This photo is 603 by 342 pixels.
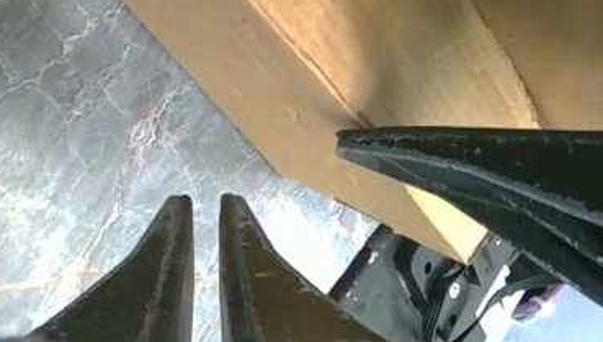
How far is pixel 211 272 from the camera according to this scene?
27.0 cm

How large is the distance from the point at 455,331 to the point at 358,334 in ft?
1.064

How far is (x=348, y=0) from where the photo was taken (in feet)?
0.532

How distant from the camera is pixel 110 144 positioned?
232 millimetres

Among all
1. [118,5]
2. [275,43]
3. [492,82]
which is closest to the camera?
[275,43]

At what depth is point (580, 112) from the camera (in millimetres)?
213

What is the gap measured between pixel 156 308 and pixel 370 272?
259mm

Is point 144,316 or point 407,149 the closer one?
point 144,316

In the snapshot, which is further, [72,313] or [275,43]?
[275,43]

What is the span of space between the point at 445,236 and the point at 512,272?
22.7 cm

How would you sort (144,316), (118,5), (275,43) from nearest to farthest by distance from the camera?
1. (144,316)
2. (275,43)
3. (118,5)

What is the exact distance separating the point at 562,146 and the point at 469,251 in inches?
3.72

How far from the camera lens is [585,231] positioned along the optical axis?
0.506ft

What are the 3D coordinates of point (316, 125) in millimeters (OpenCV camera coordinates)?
(3, -13, 196)

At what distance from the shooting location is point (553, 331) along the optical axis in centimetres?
48.3

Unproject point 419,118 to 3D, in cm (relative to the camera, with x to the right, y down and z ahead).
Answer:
(3.0, -1.4, 19.1)

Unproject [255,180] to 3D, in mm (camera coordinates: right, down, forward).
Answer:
(-19, 4, 282)

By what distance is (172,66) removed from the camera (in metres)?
0.245

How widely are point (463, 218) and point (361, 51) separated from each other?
0.238ft

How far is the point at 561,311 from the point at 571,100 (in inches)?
12.33

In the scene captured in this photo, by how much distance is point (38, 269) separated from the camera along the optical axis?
0.716 ft

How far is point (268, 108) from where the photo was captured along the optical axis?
21.3 centimetres

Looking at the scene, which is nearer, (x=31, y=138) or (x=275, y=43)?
(x=275, y=43)
